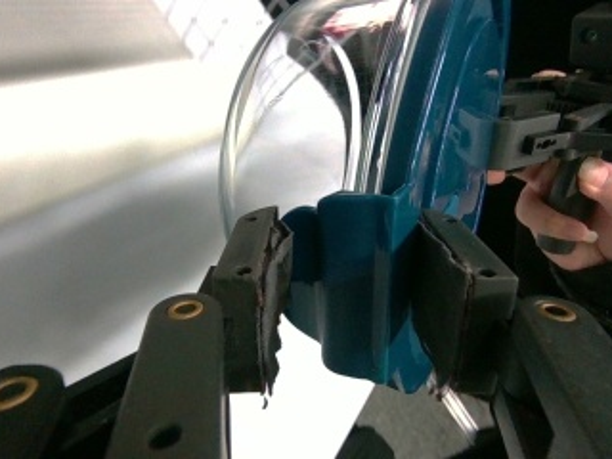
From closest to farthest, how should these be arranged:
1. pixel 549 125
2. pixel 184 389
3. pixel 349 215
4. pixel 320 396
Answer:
pixel 184 389, pixel 349 215, pixel 549 125, pixel 320 396

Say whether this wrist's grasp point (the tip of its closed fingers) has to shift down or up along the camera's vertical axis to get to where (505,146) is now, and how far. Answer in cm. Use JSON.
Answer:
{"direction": "up", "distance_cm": 4.6}

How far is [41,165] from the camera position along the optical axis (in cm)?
24.5

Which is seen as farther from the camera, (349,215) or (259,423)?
(259,423)

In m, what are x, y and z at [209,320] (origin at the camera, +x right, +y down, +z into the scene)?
(-0.015, 0.014, 0.066)

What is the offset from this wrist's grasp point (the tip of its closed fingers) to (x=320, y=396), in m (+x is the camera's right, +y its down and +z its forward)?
(0.001, 0.122, 0.206)

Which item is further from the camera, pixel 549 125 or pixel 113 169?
pixel 113 169

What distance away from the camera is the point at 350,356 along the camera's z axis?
104 millimetres

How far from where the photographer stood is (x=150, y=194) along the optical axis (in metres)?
0.300

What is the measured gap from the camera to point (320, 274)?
0.337ft

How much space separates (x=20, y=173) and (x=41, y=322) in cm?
8.6

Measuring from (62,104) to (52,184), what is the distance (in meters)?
0.062

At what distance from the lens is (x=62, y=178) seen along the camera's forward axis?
25.0 cm

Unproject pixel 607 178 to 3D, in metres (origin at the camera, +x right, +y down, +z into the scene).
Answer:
(0.164, -0.028, 0.224)

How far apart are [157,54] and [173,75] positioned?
22mm

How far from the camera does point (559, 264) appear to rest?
0.314 meters

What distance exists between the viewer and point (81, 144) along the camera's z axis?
0.268m

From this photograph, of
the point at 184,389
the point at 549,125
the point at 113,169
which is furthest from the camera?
the point at 113,169

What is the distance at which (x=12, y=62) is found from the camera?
0.855 ft

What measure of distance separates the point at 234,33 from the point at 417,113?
420mm

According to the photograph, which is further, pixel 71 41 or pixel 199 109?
pixel 199 109

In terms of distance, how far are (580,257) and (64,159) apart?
1.158ft

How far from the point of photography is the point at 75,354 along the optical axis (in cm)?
22.7

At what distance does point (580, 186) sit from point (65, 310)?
29.7cm

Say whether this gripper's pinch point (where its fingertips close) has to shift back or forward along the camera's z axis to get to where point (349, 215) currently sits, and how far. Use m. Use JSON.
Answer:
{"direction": "back", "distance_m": 0.021}

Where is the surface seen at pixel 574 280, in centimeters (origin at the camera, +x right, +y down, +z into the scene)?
(20.5, 3.9, 31.3)

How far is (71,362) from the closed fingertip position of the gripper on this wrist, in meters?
0.187
